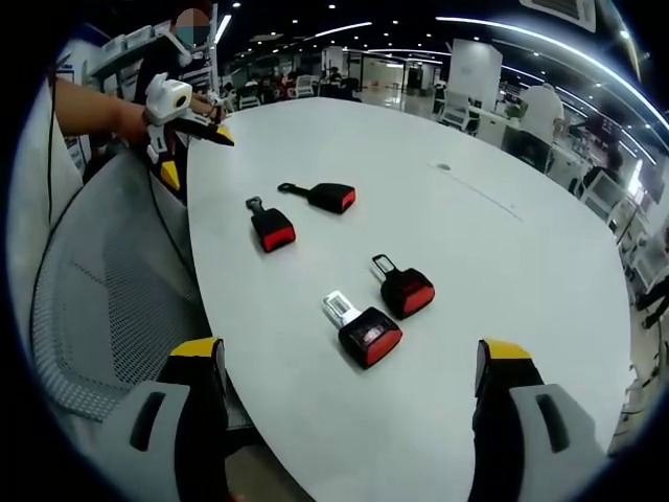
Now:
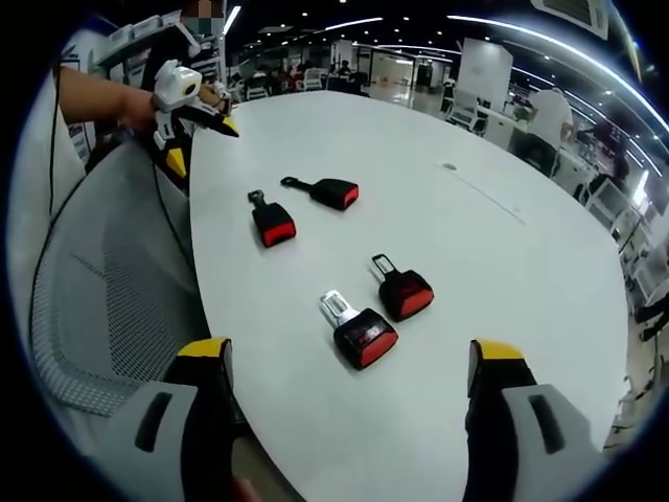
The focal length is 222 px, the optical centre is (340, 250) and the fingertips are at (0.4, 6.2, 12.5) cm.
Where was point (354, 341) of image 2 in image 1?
[359, 340]
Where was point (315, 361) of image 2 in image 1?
[319, 362]
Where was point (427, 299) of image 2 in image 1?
[428, 296]
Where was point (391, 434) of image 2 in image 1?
[399, 431]
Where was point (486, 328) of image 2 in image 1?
[490, 326]
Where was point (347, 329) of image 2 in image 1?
[351, 329]
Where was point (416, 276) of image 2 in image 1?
[417, 274]
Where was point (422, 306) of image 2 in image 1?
[425, 303]
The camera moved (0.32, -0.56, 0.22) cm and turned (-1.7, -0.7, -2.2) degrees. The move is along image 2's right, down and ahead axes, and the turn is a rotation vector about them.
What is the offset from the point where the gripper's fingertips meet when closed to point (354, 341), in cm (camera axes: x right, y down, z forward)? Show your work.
In image 1: (359, 340)
Lens distortion: small
With the camera's turn undone = (359, 340) rotated by (1.7, 0.7, 2.2) degrees = (358, 333)
Disparity in y = 333 − 341 = -8 px, too small to triangulate
Estimated depth ≈ 19.2 cm
Right of the camera ≈ 1.2 cm
Down from the camera ≈ 8.4 cm
Offset = (right, down, depth) − fingertips = (1.2, 8.4, 19.2) − (0.4, 6.2, 12.5) = (0.8, 2.2, 6.7) cm
Would the fingertips close on that exact spot? no
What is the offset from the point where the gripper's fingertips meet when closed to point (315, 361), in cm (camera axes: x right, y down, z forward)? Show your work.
In image 1: (319, 362)
Lens distortion: small
With the camera's turn undone = (319, 362) rotated by (1.7, 0.7, 2.2) degrees = (318, 353)
Disparity in y = 353 − 361 = -8 px, too small to triangulate
Estimated depth ≈ 20.0 cm
Right of the camera ≈ -2.5 cm
Down from the camera ≈ 11.0 cm
Offset = (right, down, depth) − fingertips = (-2.5, 11.0, 20.0) − (0.4, 6.2, 12.5) = (-2.9, 4.8, 7.5) cm
Would the fingertips close on that exact spot? no
